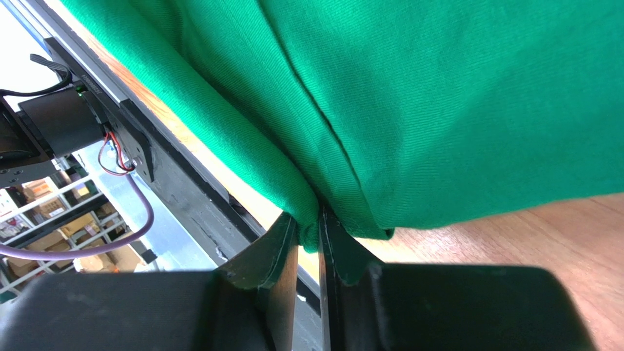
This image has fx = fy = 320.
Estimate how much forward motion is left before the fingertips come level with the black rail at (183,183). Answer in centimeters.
10.2 centimeters more.
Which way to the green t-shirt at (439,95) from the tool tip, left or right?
I'd say right.
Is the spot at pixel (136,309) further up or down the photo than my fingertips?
The spot at pixel (136,309) is further down in the photo.
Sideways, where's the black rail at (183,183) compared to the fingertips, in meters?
0.119 meters to the left to line up with the black rail at (183,183).
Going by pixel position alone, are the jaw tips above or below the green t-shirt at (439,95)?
The jaw tips appear below the green t-shirt at (439,95) in the camera image.
